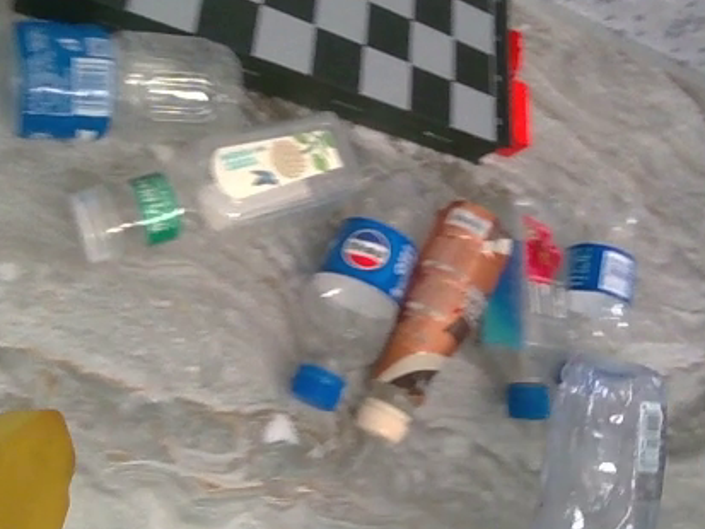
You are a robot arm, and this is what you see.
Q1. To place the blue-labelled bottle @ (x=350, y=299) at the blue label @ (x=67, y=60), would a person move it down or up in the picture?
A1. Up.

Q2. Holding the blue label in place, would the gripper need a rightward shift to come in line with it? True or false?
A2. False.

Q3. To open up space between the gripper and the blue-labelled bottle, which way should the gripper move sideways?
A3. Right.

